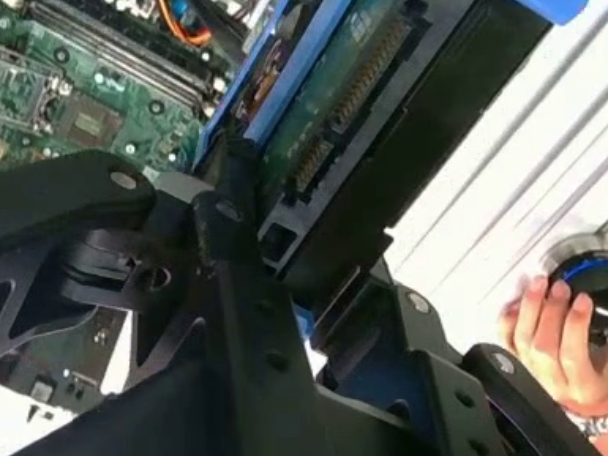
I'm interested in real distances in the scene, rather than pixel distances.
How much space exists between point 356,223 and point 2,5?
1.270ft

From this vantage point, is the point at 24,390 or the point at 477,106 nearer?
the point at 477,106

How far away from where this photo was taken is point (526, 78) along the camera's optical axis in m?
0.463

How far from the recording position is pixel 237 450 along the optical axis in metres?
0.065

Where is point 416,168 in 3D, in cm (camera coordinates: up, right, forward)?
(1.1, 2.1, 11.9)

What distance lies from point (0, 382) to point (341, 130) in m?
0.344

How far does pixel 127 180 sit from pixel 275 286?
0.034 meters

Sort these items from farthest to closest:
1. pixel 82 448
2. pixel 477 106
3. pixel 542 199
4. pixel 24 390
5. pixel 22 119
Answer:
pixel 542 199 → pixel 22 119 → pixel 24 390 → pixel 477 106 → pixel 82 448

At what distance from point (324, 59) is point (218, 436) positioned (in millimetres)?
93

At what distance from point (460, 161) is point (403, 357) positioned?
1.332ft

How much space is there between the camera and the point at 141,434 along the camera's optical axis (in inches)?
2.70

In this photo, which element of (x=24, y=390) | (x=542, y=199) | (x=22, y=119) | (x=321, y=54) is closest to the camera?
(x=321, y=54)

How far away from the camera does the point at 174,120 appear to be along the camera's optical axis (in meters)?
0.454

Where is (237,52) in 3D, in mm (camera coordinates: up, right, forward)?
(102, -39, 364)

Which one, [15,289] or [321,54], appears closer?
[15,289]

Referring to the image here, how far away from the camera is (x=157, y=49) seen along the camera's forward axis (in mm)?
410

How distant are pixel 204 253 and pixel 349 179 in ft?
0.112

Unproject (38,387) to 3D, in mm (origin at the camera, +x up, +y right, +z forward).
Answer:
(-104, -173, 393)

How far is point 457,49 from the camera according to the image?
0.108 m

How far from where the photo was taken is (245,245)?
0.349ft

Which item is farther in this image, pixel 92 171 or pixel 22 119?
pixel 22 119

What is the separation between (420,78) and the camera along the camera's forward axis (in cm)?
11.1

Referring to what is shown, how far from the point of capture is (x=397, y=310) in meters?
0.121
